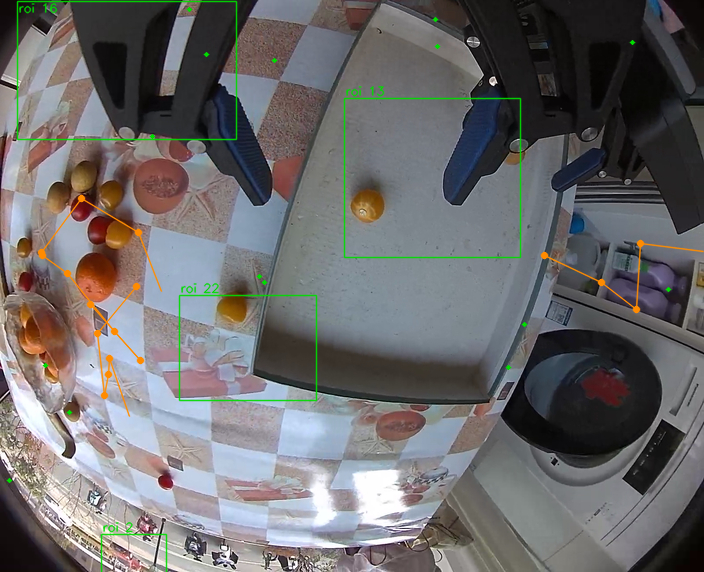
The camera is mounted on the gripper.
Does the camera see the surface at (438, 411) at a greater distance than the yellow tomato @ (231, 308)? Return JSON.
{"estimate": true}
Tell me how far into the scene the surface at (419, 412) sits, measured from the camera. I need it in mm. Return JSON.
{"estimate_mm": 236}
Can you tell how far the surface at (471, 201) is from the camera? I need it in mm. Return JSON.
{"estimate_mm": 200}
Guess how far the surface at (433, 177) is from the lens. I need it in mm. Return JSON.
{"estimate_mm": 189}
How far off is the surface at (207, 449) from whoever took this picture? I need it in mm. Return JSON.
{"estimate_mm": 195}
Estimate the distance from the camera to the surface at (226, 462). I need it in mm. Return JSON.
{"estimate_mm": 202}
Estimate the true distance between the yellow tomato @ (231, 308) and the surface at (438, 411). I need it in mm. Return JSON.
{"estimate_mm": 217}
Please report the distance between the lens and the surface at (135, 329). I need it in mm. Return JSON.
{"estimate_mm": 164}
